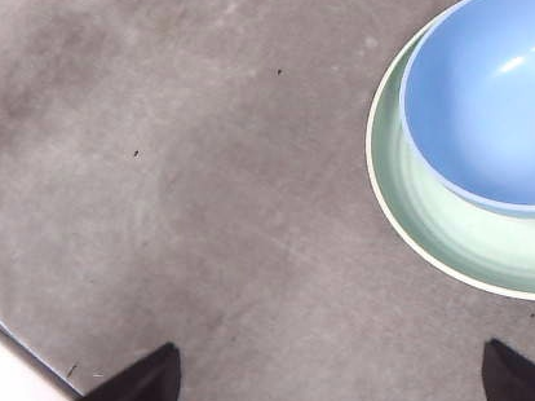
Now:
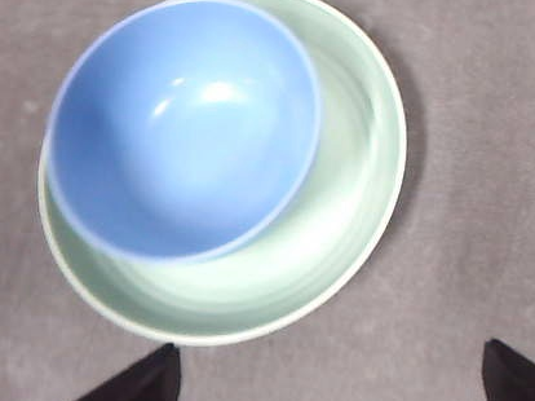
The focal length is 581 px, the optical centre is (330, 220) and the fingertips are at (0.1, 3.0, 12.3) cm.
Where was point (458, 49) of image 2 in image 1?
out of view
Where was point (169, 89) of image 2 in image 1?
[519, 56]
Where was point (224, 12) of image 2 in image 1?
out of view
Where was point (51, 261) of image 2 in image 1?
[351, 175]
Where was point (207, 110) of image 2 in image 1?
out of view
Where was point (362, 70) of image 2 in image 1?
out of view
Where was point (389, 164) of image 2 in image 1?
out of view
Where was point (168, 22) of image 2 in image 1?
out of view
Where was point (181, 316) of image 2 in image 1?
[454, 257]
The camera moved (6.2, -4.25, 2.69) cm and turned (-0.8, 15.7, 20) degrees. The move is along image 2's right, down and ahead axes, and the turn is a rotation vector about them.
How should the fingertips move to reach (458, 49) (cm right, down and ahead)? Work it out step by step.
In image 1: out of view, so can't triangulate
Depth ~ 33.4 cm
Right of the camera = (x - centre x) * depth / focal length = (458 - 330) * 33.4 / 581 = 7.4 cm
Down from the camera = (y - centre y) * depth / focal length = (49 - 220) * 33.4 / 581 = -9.8 cm
From the fingertips = (right, down, depth) - fingertips = (7.4, -9.8, 33.4) - (0.1, 3.0, 12.3) = (7.3, -12.8, 21.1) cm
If I closed now, would that point be between the fingertips? no
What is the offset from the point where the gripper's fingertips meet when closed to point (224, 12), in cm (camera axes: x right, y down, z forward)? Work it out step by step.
In image 1: out of view, so can't triangulate
Depth ~ 30.3 cm
Right of the camera = (x - centre x) * depth / focal length = (224 - 330) * 30.3 / 581 = -5.5 cm
Down from the camera = (y - centre y) * depth / focal length = (12 - 220) * 30.3 / 581 = -10.8 cm
From the fingertips = (right, down, depth) - fingertips = (-5.5, -10.8, 30.3) - (0.1, 3.0, 12.3) = (-5.6, -13.8, 18.0) cm
If I closed now, would that point be between the fingertips? no
